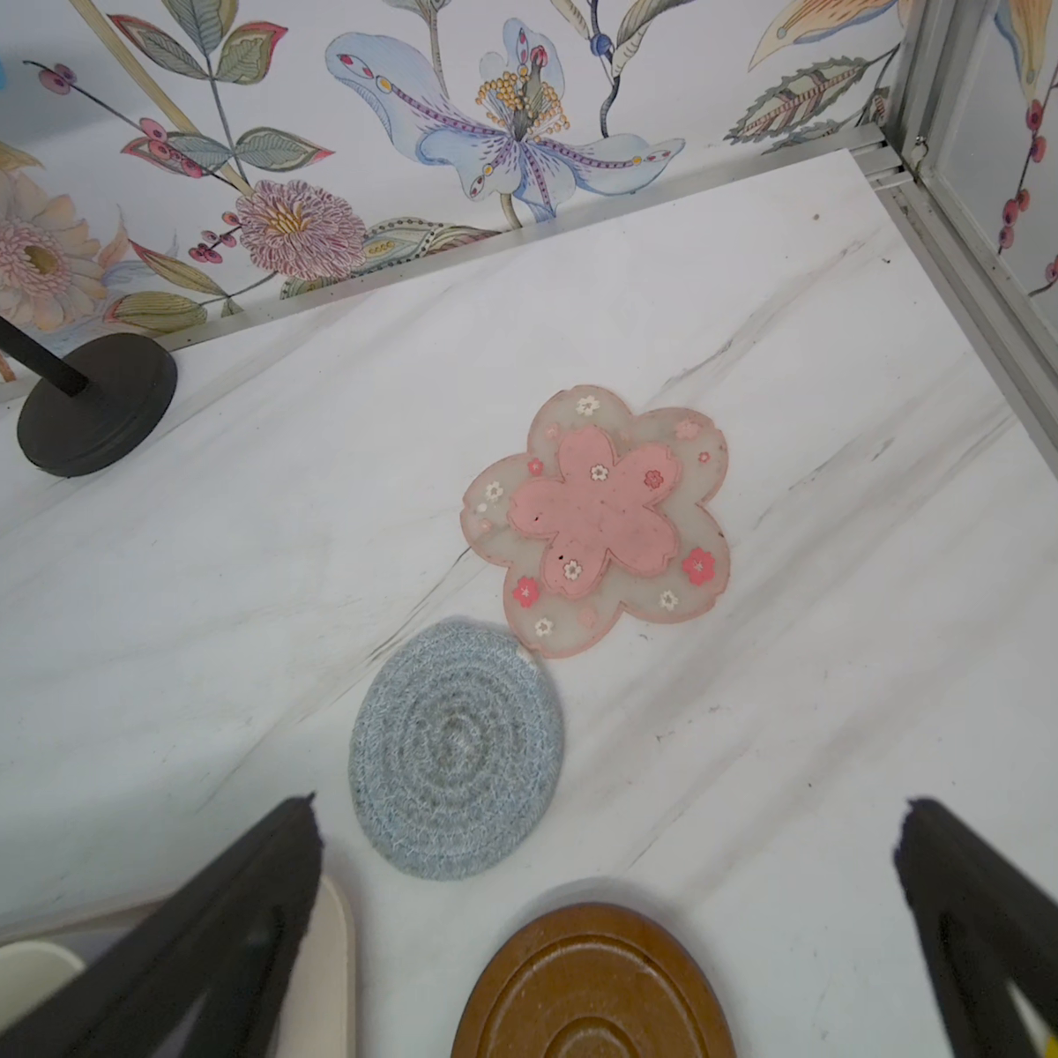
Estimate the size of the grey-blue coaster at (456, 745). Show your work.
Actual size: about 10.7 cm
Edges: (375, 678), (534, 827)
Size in the image = sqrt((534 - 375)^2 + (827 - 678)^2) = 218 px
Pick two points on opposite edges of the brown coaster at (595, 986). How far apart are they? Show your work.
Actual size: about 9.0 cm
Edges: (478, 980), (707, 980)
Size in the image = 707 - 478 = 229 px
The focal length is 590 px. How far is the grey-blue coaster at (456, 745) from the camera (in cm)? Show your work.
Distance from the camera = focal length * actual size / size in the image = 590 * 10.7 / 218 = 29.0 cm
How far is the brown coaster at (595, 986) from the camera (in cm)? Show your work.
Distance from the camera = focal length * actual size / size in the image = 590 * 9.0 / 229 = 23.2 cm
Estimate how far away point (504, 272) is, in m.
0.430
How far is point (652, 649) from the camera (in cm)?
29.0
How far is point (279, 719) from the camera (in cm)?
30.7
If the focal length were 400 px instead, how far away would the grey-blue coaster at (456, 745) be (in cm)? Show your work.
Distance from the camera = focal length * actual size / size in the image = 400 * 10.7 / 218 = 19.6 cm
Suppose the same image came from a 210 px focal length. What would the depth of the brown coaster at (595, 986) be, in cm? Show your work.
Distance from the camera = focal length * actual size / size in the image = 210 * 9.0 / 229 = 8.3 cm
